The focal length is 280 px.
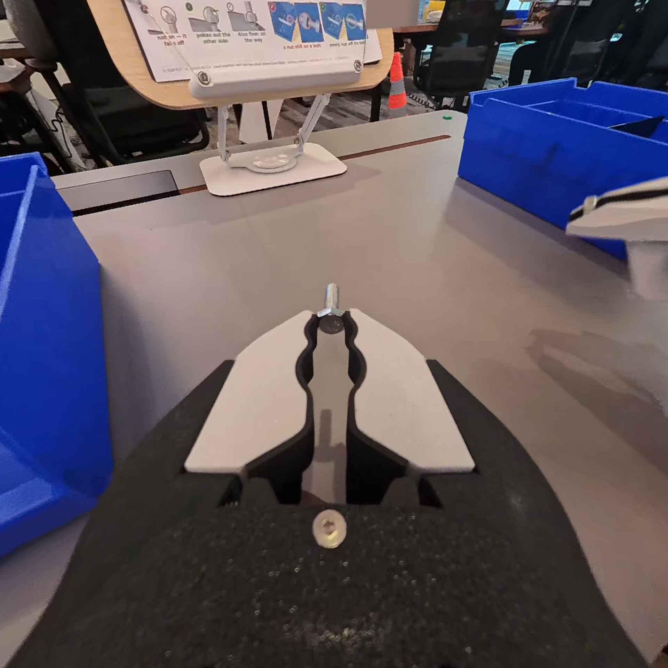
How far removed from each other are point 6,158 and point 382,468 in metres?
0.378

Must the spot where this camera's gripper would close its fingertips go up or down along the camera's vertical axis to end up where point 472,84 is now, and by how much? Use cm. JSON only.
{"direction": "up", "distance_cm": 203.3}

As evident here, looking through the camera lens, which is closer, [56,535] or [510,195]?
[56,535]

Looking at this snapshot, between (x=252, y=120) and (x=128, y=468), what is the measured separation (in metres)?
2.441

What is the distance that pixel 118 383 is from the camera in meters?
0.212

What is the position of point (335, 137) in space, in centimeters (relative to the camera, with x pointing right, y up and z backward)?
(0.3, 40.9, -58.3)

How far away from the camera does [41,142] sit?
1800 mm

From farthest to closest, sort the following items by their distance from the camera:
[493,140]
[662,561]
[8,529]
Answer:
[493,140] > [662,561] > [8,529]

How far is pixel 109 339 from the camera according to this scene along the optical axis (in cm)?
24.0

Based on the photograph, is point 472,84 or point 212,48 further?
point 472,84

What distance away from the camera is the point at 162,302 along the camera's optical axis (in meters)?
0.269

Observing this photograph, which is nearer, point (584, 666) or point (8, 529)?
point (584, 666)

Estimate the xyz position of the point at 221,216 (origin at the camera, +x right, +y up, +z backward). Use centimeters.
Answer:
(-15.0, 15.7, -37.6)

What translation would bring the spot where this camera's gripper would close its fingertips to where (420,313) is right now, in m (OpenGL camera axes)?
(0.080, 0.010, -0.113)

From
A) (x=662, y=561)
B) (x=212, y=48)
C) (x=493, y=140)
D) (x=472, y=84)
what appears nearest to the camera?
(x=662, y=561)

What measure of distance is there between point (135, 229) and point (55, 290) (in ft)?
0.726

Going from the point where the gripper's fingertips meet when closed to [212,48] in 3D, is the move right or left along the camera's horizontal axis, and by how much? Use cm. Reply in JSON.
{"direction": "left", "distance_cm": 13.0}

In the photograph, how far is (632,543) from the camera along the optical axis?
14.6 centimetres

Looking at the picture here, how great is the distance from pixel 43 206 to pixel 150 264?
0.103 meters

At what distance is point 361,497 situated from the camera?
0.161 metres

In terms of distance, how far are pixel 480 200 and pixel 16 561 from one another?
540mm

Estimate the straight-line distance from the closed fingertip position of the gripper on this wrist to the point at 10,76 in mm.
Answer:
2421

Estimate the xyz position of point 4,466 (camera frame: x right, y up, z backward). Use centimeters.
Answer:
(-20.4, -8.2, -17.3)

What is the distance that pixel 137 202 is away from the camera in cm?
41.7

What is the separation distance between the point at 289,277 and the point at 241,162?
0.316m

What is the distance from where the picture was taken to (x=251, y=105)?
74.02 inches

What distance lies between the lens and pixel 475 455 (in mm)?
65
